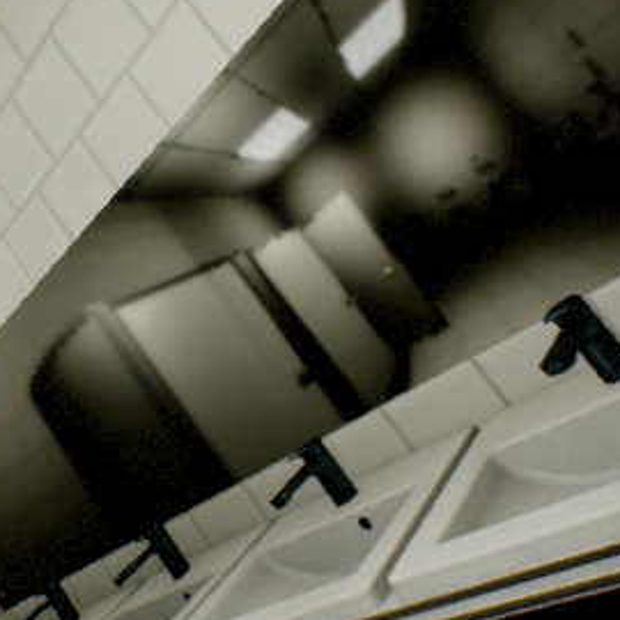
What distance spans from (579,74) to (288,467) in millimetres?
1113

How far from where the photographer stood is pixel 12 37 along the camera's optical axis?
6.09 ft

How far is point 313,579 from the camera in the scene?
5.58 ft

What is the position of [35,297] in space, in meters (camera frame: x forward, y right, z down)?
(2.16, -0.85, -0.04)

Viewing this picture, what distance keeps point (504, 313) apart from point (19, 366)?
1.54 meters

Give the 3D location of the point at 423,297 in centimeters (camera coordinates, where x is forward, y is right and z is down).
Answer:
(160, 22, -3)

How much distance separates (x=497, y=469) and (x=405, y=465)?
1.01 feet

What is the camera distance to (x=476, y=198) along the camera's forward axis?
1478 millimetres

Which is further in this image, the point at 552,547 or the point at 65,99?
the point at 65,99

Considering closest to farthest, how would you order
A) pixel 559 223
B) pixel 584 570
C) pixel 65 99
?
pixel 584 570 < pixel 559 223 < pixel 65 99

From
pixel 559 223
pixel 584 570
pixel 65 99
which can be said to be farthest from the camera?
pixel 65 99

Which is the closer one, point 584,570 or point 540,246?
point 584,570

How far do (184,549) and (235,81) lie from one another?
138 cm

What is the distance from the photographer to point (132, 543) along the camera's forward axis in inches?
91.6

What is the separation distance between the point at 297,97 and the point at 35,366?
1286mm

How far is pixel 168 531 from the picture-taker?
7.30 feet

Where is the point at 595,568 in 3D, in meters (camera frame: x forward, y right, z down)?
(0.98, 0.32, 0.30)

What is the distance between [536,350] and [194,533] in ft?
3.77

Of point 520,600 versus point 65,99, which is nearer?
point 520,600

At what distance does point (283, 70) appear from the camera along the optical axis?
1.55 m

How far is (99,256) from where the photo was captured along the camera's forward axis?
78.0 inches

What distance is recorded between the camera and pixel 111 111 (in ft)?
5.88

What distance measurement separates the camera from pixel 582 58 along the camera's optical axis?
1.32m
